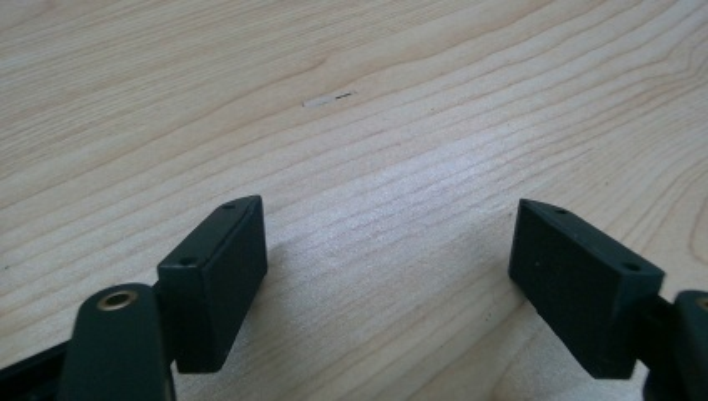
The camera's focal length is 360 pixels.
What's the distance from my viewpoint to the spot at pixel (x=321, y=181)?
About 11.9 cm.
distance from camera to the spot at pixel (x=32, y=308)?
About 9.9 cm.
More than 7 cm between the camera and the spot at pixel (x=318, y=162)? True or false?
true
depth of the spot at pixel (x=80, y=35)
About 15.5 cm.
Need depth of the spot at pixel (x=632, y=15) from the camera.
I'd say 16.2 cm.
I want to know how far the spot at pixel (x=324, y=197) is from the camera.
I'd estimate 11.6 cm.
